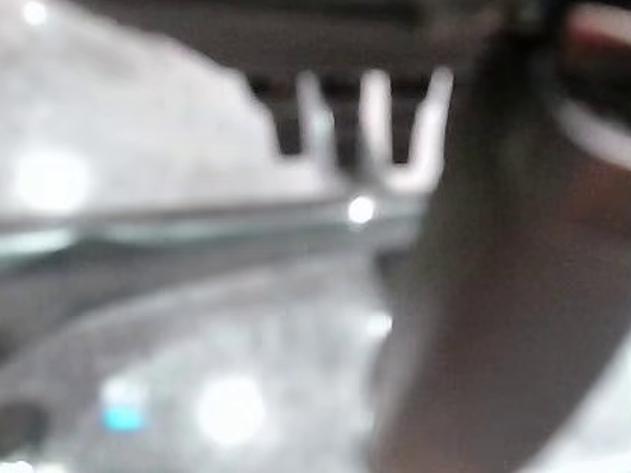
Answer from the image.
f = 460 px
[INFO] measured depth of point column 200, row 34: 7 cm.
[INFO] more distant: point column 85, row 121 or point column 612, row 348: Point column 85, row 121.
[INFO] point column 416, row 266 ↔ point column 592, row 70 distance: 4 cm.
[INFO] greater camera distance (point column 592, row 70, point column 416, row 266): Point column 416, row 266.
